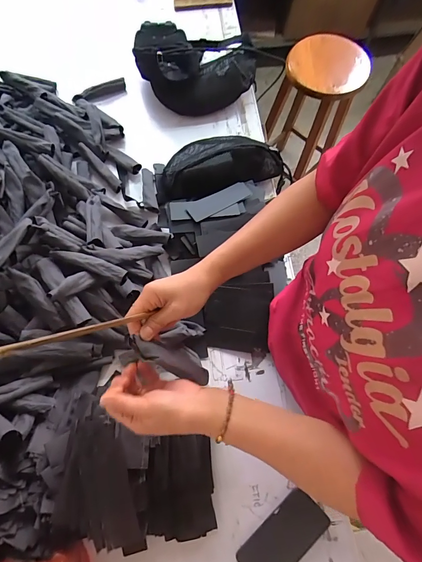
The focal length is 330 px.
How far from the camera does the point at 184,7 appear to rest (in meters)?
1.04

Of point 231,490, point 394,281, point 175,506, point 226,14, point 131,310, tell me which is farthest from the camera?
point 226,14

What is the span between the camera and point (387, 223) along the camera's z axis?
27.9 centimetres

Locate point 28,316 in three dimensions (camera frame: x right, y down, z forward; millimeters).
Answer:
(-368, 73, 630)

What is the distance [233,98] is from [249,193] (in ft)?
1.09

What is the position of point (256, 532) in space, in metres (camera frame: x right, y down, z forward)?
(0.078, 0.445, 0.570)

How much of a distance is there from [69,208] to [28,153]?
0.17 metres

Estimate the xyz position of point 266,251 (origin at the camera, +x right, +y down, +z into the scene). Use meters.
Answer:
(0.074, -0.040, 0.460)

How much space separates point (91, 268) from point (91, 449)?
31.9cm

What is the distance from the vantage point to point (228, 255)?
0.44 meters

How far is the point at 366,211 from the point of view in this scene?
30.9 cm

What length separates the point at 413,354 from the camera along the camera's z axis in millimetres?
249

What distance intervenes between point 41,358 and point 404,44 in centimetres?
230.1

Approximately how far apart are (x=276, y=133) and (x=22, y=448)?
169.2 cm

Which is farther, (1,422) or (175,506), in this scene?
(175,506)

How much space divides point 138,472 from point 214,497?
0.16 metres

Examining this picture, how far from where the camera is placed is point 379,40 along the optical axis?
1.88 m

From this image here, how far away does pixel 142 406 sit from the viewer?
37.4 cm

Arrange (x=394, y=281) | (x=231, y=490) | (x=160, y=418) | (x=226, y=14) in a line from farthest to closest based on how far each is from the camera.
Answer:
(x=226, y=14)
(x=231, y=490)
(x=160, y=418)
(x=394, y=281)

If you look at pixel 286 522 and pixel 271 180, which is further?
pixel 271 180

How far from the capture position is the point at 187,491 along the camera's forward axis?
0.55 metres

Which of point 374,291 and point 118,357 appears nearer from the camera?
point 374,291

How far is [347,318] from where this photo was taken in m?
0.31
